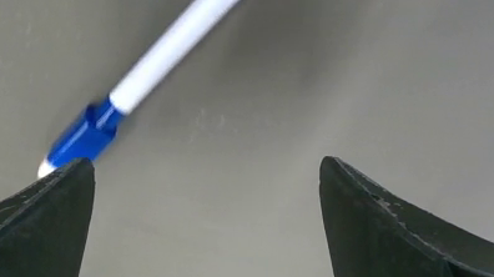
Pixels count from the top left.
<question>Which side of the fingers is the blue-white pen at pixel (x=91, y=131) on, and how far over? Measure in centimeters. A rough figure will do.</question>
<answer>left: 4 cm</answer>
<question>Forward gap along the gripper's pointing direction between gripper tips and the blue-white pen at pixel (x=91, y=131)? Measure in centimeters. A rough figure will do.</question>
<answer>around 2 cm</answer>
